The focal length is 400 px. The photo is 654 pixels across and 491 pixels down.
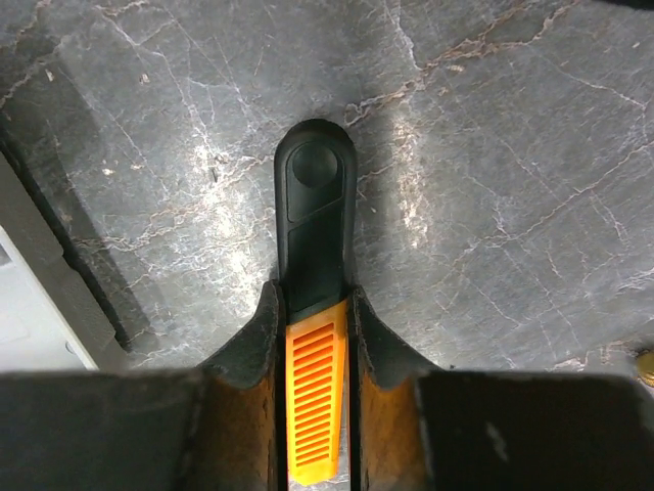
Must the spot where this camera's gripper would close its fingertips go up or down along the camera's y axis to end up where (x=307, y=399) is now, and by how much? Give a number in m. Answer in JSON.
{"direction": "down", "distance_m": 0.040}

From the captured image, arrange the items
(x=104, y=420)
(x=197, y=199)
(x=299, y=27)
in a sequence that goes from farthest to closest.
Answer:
(x=197, y=199), (x=299, y=27), (x=104, y=420)

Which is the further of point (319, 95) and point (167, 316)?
point (167, 316)

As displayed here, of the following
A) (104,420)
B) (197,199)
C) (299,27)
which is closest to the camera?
(104,420)

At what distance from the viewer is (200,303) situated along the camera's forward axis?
0.158m

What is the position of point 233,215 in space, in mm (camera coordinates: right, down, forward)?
(-33, -11, 143)

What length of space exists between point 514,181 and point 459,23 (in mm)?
53

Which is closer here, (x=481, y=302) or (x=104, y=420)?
(x=104, y=420)

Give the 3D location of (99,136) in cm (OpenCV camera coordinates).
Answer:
(-7.6, -3.7, 13.3)

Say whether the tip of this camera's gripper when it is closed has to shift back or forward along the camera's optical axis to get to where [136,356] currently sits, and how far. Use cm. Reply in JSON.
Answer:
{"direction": "forward", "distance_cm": 2.0}

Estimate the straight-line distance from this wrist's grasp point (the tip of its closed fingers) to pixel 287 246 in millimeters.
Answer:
32

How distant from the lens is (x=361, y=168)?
0.441ft

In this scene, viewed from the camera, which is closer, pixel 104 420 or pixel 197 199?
pixel 104 420

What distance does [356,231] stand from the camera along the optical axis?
144mm

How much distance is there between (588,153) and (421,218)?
0.057 metres

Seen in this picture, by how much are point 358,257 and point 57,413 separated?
0.120m

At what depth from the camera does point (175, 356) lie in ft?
0.553

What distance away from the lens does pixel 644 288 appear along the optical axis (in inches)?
5.83

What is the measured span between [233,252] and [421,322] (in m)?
0.078

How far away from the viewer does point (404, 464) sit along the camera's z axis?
4.7 cm

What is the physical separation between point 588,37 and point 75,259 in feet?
0.620

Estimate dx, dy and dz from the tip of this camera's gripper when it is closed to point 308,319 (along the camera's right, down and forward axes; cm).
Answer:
(-0.4, 0.7, -1.3)

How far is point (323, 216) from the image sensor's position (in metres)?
0.121

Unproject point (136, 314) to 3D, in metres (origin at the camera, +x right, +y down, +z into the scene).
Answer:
(-0.076, 0.027, 0.161)

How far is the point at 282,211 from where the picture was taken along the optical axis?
12.1cm

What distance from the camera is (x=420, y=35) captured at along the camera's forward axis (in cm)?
11.8
